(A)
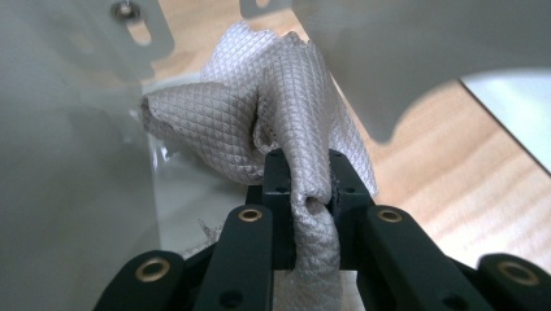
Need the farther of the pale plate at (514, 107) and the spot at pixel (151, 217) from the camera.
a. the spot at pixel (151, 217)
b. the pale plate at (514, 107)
b.
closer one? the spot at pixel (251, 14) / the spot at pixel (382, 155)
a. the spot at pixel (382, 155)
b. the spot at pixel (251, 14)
a.
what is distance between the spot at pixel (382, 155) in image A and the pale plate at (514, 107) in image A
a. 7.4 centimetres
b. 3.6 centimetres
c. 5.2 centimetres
a.
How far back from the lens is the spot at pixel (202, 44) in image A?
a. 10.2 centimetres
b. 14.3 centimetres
b.
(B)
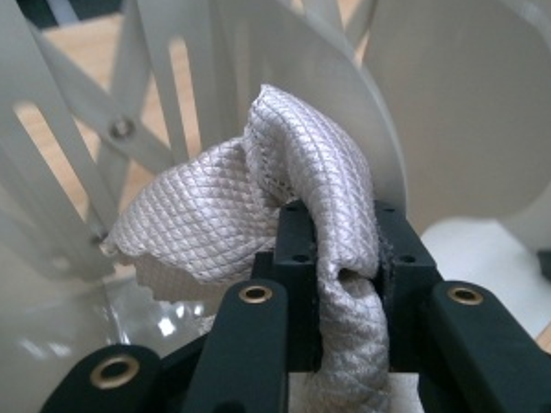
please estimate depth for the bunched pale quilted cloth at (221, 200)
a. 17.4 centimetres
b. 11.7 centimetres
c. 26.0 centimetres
b.
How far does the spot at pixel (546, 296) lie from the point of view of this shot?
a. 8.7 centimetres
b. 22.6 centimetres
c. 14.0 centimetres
b.
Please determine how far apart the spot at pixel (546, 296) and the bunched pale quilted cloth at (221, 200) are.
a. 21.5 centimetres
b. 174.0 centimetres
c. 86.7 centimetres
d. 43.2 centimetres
a.
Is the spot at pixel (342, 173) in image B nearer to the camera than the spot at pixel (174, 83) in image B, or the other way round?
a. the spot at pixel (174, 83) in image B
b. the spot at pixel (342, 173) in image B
b.
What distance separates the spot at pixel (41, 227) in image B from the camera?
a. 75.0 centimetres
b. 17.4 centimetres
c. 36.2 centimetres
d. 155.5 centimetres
b.
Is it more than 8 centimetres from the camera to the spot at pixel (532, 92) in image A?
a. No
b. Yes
b.
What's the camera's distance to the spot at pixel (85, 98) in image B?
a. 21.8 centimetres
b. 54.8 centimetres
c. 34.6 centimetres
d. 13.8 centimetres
d.
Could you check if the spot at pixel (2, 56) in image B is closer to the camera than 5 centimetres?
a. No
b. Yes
a.
